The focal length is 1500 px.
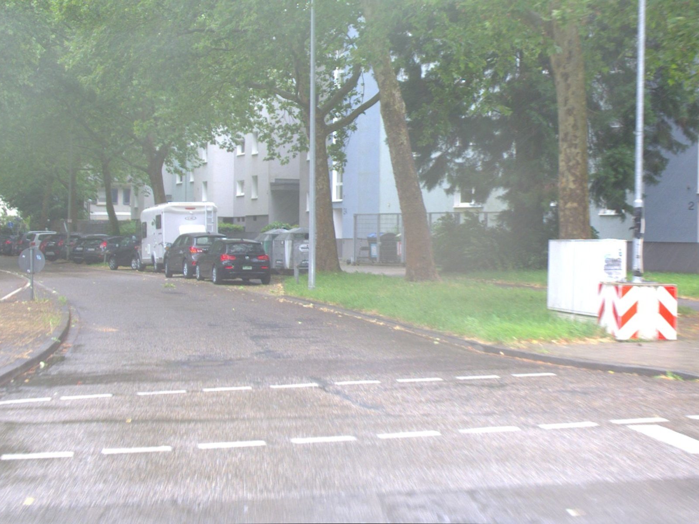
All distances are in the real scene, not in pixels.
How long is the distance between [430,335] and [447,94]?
28.7 m

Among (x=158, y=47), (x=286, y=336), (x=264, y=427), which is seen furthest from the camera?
(x=158, y=47)

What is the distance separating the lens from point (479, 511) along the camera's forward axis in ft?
27.3

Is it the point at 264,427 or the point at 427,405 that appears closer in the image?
the point at 264,427

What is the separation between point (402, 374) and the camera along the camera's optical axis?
53.4 ft

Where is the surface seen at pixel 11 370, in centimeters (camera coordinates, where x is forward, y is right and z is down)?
(1614, -364, 116)

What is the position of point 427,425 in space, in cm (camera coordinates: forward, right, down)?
(1222, 63, 133)

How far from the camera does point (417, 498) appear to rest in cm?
861

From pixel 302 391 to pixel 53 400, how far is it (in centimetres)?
238

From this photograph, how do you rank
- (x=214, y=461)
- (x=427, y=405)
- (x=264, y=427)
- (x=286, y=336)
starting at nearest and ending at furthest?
(x=214, y=461) < (x=264, y=427) < (x=427, y=405) < (x=286, y=336)

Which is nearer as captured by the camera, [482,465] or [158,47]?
[482,465]

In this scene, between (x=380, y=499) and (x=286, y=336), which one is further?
(x=286, y=336)

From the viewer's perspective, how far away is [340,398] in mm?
14129

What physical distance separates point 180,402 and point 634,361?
5.62 m

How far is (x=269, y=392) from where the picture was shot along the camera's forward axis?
14.3 metres

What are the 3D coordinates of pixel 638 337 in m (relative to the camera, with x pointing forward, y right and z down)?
(19.78, 3.81, 0.99)

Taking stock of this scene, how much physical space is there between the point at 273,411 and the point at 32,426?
90.1 inches

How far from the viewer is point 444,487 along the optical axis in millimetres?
9069

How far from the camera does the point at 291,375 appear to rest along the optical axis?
1643 centimetres

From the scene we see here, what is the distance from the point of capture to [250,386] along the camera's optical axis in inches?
597

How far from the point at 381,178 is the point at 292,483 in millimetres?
62427

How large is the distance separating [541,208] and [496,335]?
28126 millimetres

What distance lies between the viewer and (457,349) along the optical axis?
763 inches
